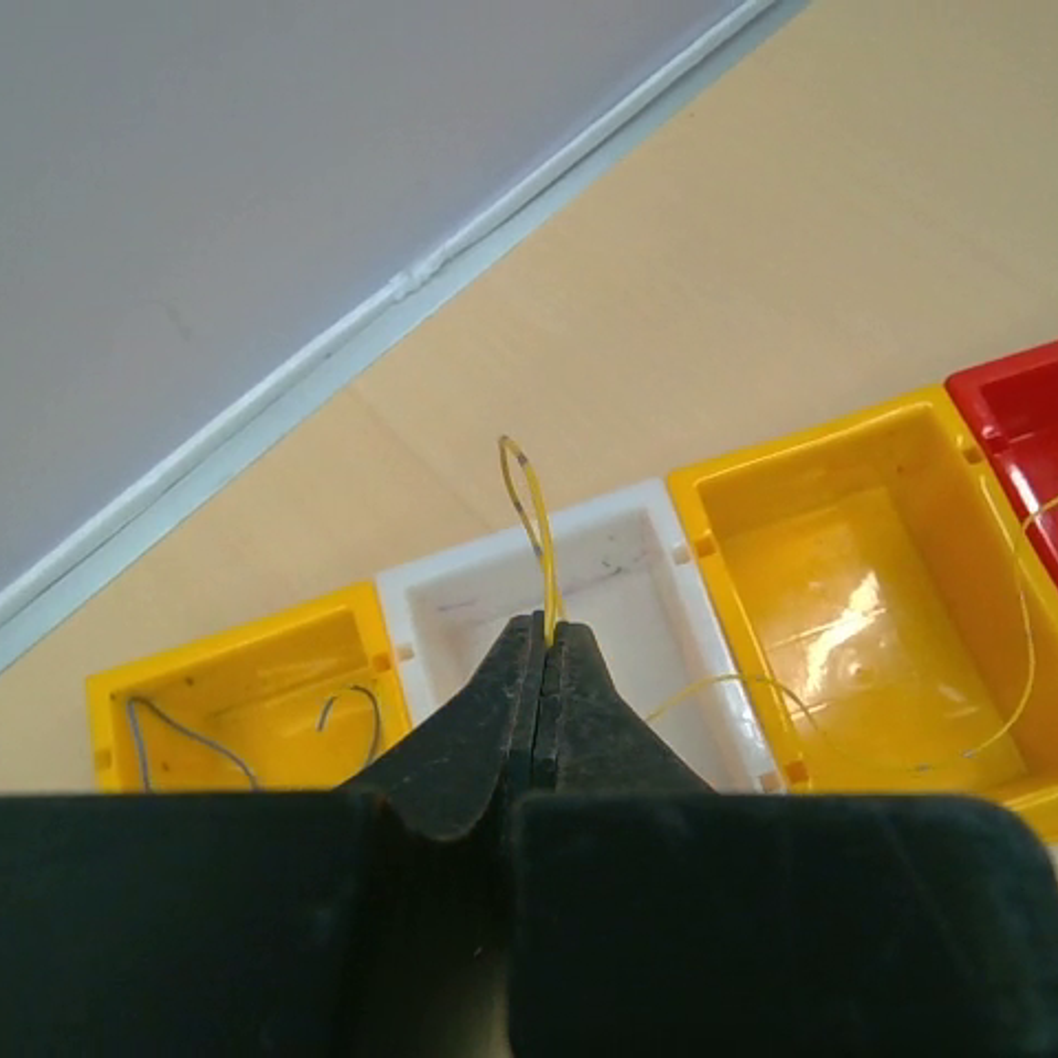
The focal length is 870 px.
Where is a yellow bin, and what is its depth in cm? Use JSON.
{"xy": [867, 567], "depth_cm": 39.9}
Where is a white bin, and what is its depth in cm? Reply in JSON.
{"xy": [631, 585], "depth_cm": 40.4}
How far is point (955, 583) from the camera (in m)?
0.37
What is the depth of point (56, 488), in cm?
41.3
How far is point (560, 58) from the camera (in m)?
0.46
